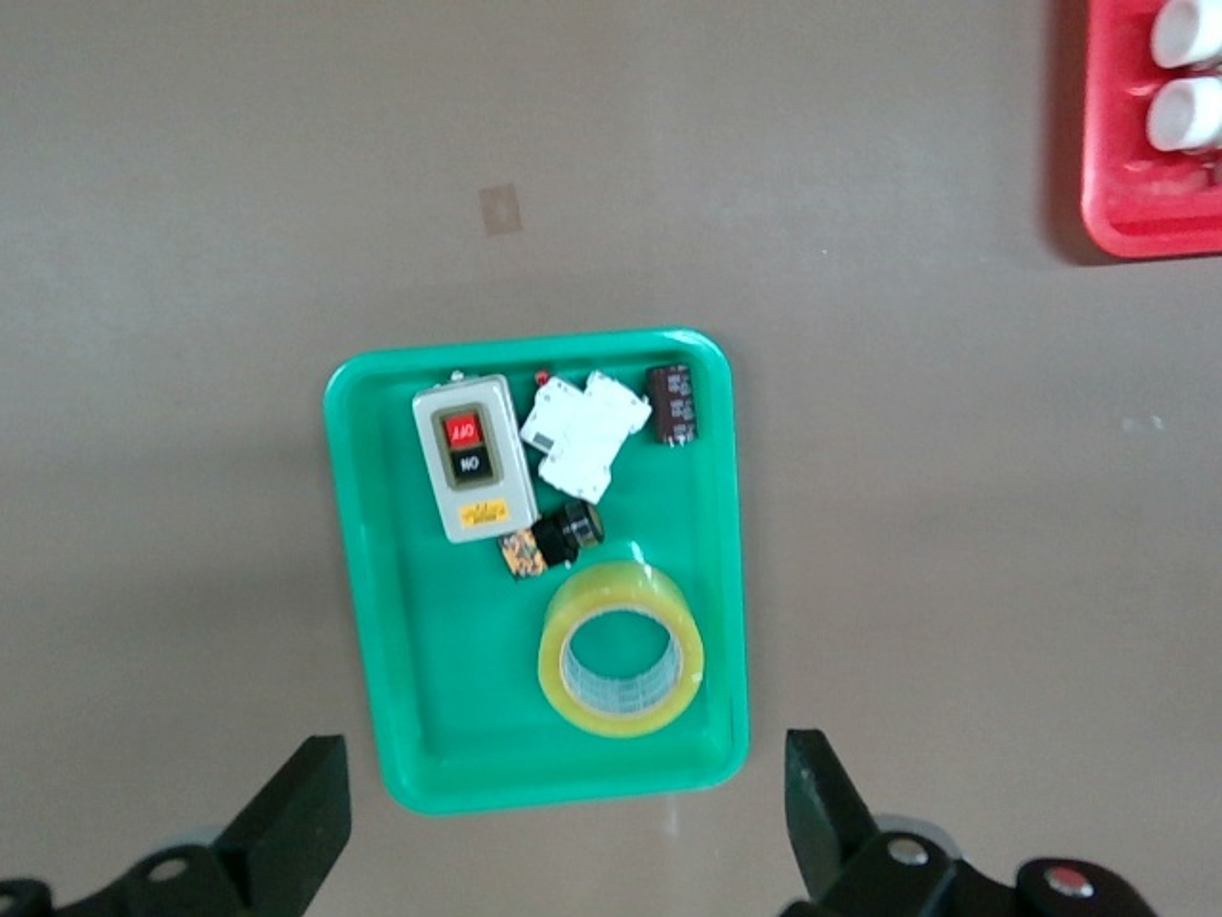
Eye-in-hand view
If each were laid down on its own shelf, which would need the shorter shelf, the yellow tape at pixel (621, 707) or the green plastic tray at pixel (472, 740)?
The yellow tape.
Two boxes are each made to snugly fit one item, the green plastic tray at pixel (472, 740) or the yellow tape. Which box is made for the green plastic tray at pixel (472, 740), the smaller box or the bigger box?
The bigger box.
